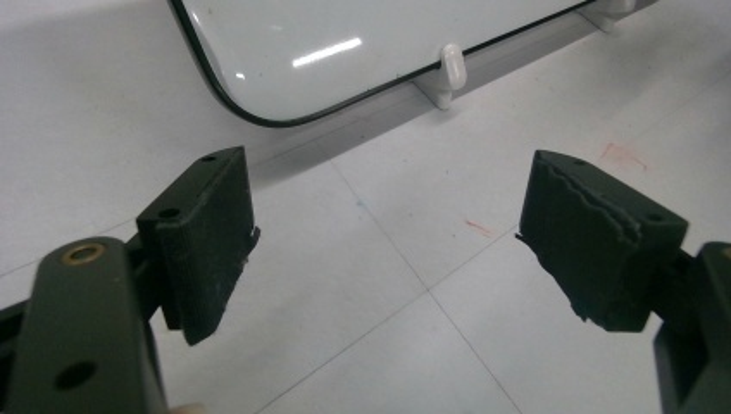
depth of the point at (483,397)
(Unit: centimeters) 14.2 centimeters from the camera.
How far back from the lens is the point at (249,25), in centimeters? 14.0 centimeters.
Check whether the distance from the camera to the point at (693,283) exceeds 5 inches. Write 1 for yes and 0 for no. 0
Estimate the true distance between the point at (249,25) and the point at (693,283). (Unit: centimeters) Straight line: 15.1 centimeters.
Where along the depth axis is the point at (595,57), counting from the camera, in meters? Roughly 0.263 meters.
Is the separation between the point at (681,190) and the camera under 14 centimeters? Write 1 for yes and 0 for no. 0
